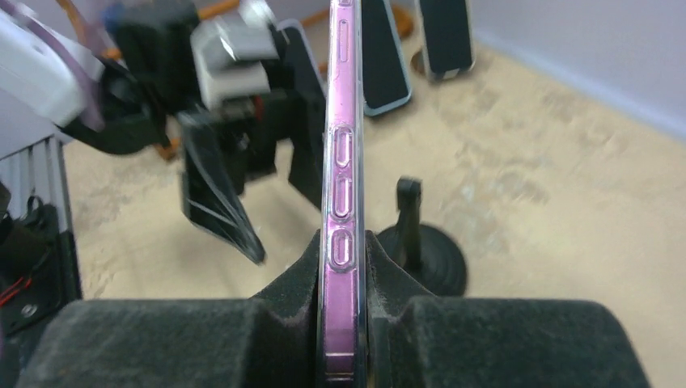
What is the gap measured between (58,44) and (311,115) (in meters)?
0.213

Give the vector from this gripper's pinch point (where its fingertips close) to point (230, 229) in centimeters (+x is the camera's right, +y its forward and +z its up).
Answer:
(-9.5, 13.5, -0.9)

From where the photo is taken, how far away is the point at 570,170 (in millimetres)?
424

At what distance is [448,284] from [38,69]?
1.305 ft

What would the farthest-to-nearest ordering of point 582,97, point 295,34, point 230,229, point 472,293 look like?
point 582,97 → point 295,34 → point 472,293 → point 230,229

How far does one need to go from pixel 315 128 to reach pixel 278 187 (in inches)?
7.01

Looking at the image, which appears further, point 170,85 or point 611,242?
point 611,242

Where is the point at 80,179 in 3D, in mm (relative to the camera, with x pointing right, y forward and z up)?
(-441, 570, 33)

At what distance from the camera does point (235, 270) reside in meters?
0.419

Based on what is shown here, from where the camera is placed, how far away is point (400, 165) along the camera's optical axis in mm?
473

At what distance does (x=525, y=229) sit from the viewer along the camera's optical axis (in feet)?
1.275

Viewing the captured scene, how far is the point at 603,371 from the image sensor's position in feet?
0.100

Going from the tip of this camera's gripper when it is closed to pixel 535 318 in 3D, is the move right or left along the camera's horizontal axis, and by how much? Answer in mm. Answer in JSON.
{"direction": "right", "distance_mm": 19}

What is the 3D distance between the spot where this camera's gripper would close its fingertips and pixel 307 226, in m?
0.295

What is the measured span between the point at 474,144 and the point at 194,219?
1.182 feet

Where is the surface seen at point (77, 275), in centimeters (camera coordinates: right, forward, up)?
(-36.0, 45.9, -10.0)

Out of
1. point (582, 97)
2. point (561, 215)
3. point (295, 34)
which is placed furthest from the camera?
point (582, 97)

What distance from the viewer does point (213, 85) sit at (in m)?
0.265

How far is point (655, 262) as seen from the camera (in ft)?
1.131

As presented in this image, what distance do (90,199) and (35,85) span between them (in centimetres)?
31.2

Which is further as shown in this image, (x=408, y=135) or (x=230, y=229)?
(x=408, y=135)

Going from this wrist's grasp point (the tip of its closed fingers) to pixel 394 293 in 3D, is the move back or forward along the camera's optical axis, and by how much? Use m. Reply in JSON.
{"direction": "back", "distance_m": 0.069}

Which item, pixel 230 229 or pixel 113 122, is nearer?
pixel 230 229

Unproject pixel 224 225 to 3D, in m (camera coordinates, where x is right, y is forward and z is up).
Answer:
(-0.103, 0.289, -0.021)

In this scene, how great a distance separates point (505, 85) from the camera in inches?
20.99

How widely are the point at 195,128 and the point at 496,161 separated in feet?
1.182

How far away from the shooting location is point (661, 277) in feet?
1.102
